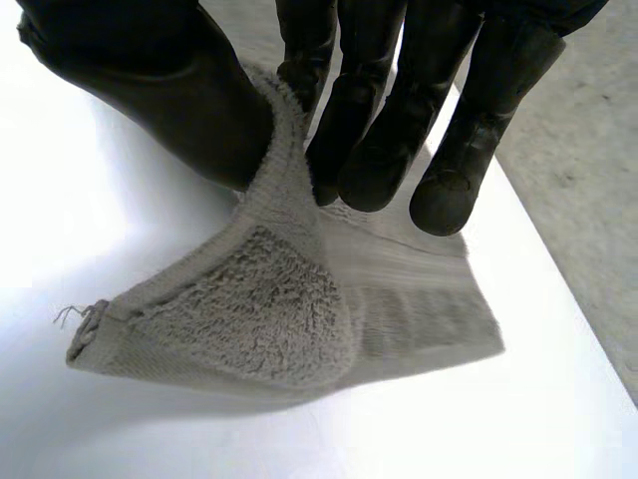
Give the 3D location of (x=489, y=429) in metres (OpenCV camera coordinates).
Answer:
(0.179, 0.198, 0.399)

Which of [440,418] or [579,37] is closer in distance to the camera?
[440,418]

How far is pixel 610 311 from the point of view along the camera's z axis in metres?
0.575

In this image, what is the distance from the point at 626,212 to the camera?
55.0 cm

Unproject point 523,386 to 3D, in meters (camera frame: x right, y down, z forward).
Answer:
(0.244, 0.176, 0.455)

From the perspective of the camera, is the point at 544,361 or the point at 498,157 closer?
the point at 544,361

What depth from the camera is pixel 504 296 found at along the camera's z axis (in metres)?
0.508

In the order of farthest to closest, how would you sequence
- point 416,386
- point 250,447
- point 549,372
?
point 549,372 > point 416,386 > point 250,447

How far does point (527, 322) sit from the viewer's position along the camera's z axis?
0.513 m

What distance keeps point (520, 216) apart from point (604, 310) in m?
0.182

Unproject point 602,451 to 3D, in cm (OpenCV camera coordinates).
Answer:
(35.5, 26.6, 48.1)

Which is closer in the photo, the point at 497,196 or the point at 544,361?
the point at 544,361

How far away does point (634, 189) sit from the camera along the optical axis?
1.777ft

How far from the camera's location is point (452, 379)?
40.0cm

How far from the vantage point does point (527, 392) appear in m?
0.455

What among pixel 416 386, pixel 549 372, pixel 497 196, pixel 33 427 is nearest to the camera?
pixel 33 427

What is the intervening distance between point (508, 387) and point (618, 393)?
248 mm

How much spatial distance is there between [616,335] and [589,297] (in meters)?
0.062

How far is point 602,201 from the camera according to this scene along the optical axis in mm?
569

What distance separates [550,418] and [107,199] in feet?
1.708

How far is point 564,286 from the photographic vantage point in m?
0.605

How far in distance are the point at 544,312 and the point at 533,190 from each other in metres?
0.206

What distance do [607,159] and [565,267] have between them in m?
0.171
